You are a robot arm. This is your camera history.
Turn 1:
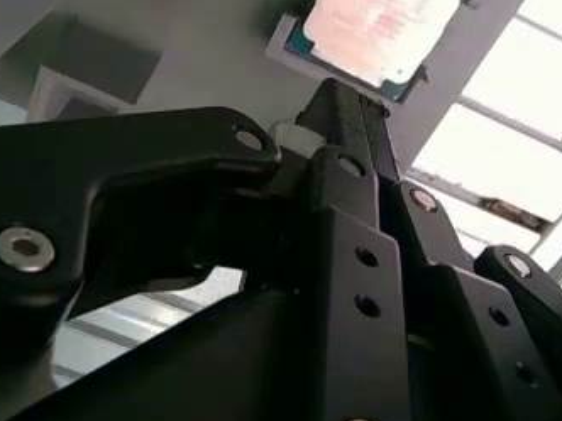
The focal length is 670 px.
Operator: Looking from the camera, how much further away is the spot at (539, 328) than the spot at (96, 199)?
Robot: ~0.9 inches
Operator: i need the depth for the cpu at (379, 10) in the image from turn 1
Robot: ~8.7 inches
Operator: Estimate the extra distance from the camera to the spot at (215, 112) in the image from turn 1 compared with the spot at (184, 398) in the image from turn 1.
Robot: ~1.7 inches
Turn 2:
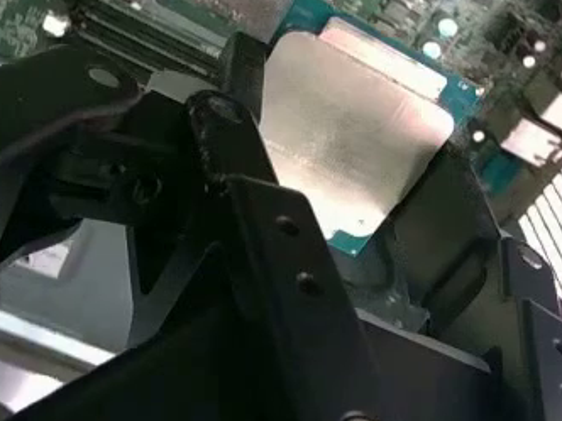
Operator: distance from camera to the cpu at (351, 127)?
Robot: ~5.6 inches
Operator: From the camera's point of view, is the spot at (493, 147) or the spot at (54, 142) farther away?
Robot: the spot at (493, 147)
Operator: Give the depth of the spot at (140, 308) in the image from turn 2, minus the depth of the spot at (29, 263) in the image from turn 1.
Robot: 1.3 inches
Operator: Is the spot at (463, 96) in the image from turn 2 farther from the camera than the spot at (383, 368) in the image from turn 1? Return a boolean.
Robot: true
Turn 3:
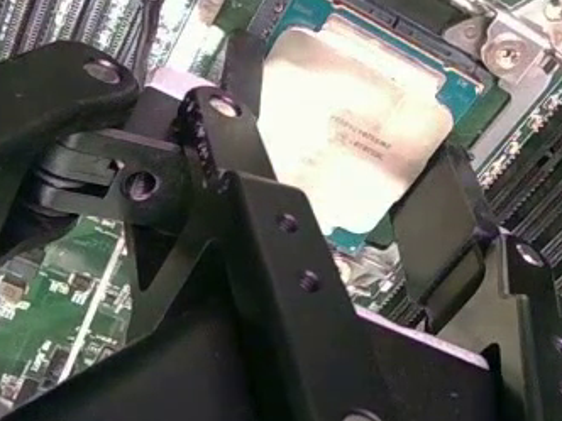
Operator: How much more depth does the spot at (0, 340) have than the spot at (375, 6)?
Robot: ~2.9 inches
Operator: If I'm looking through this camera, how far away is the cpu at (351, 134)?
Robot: ~5.6 inches
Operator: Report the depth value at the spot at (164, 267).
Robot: ~4.0 inches
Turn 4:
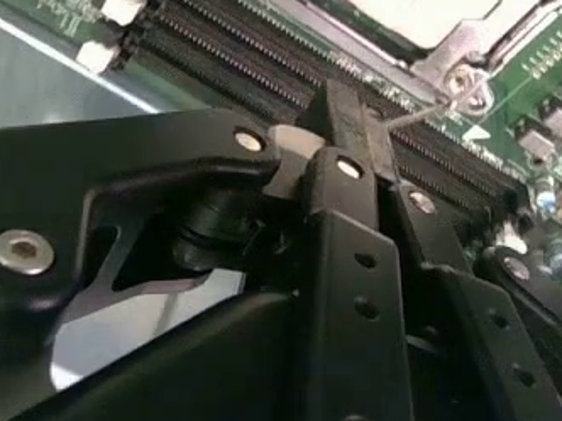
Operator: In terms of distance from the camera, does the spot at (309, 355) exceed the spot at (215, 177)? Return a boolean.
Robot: false
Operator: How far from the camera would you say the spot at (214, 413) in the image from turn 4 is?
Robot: ~2.7 inches
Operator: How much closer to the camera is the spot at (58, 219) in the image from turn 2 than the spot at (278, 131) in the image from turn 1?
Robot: 1.3 inches
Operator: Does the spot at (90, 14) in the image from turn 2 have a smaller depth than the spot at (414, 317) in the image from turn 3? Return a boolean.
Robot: false
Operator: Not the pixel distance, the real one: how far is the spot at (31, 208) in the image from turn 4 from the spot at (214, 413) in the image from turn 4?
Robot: ~1.2 inches
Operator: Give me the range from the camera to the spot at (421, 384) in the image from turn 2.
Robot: ~3.3 inches
